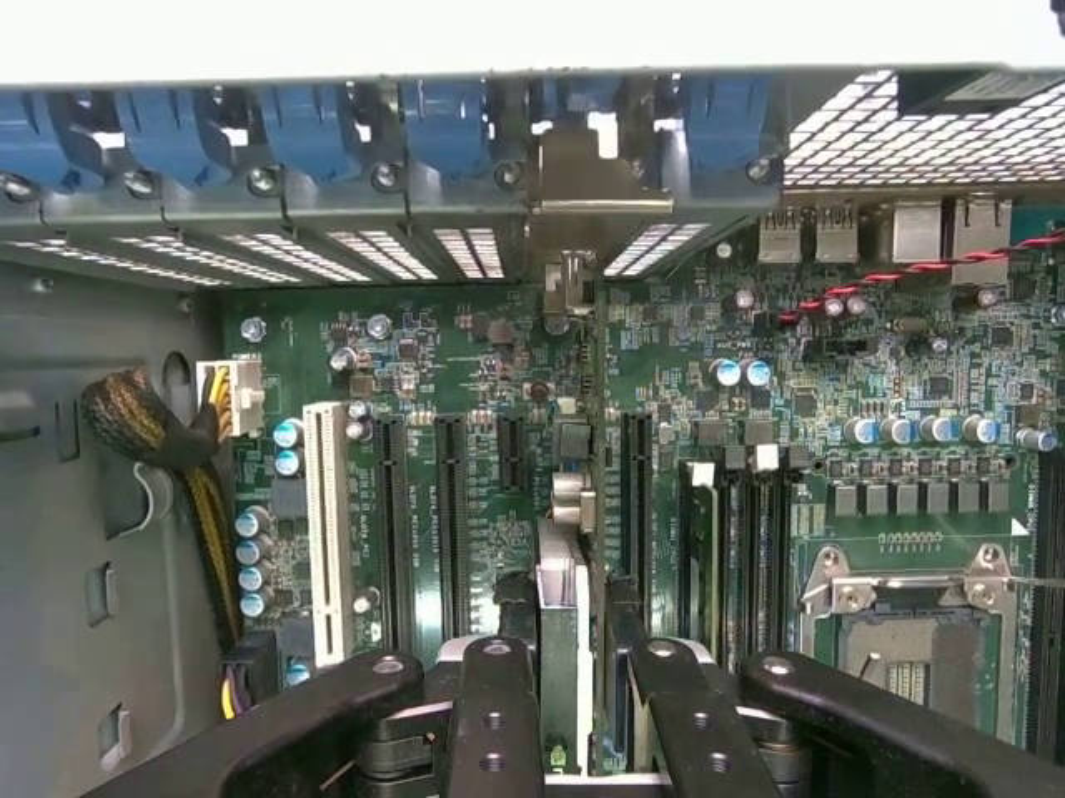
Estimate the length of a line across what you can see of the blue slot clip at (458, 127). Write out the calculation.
Real span ≈ 1.1 cm
Opposite edges: (408, 133), (486, 124)
Span in the image = √((486 − 408)² + (133 − 124)²) = 79 px
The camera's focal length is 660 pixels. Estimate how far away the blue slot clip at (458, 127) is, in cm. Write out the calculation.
Distance from the camera = focal length × real span / span in the image = 660 × 1.1 / 79 = 9.2 cm
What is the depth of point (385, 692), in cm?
9.4
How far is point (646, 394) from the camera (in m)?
0.219
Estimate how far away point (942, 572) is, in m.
0.224
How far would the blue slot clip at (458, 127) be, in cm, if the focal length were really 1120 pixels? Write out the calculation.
Distance from the camera = focal length × real span / span in the image = 1120 × 1.1 / 79 = 15.6 cm
